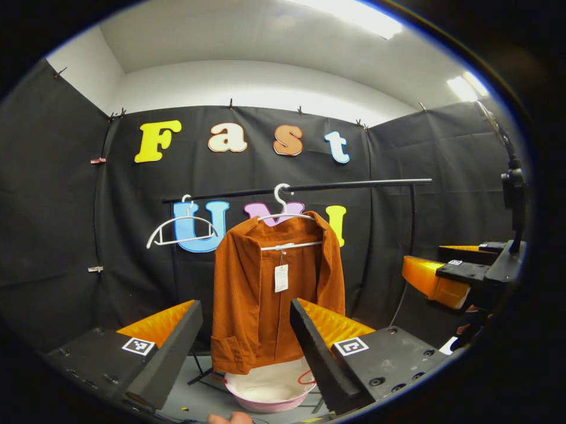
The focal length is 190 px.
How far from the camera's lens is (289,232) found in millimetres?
572

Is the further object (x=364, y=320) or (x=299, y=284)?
(x=364, y=320)

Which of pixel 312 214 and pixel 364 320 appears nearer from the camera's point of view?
pixel 312 214

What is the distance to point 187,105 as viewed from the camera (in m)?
0.98

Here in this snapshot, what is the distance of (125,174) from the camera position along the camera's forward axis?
80.8cm

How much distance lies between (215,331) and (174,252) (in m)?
0.44

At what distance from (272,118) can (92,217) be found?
4.476ft

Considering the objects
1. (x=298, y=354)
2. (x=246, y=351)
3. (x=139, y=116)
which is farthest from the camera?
(x=139, y=116)

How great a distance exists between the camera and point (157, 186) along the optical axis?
889mm

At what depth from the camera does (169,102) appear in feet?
3.09

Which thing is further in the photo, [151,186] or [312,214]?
[151,186]

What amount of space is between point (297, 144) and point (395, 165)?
0.69m

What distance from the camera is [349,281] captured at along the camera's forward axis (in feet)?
3.97

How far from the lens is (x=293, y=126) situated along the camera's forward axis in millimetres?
1192

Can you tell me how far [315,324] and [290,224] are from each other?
0.47 m

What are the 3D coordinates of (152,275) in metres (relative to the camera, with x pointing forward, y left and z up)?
(0.850, 0.741, -0.427)

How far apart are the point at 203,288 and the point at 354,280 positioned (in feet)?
3.37

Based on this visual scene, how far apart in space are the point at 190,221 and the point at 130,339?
3.170ft

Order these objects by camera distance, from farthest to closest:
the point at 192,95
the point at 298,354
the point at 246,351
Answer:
the point at 192,95 → the point at 298,354 → the point at 246,351

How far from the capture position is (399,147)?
3.405 feet

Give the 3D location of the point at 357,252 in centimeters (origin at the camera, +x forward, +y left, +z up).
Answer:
(122.7, -53.3, -31.0)

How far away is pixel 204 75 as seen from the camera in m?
1.04

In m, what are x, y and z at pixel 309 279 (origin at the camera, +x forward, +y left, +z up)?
(0.579, -0.095, -0.247)
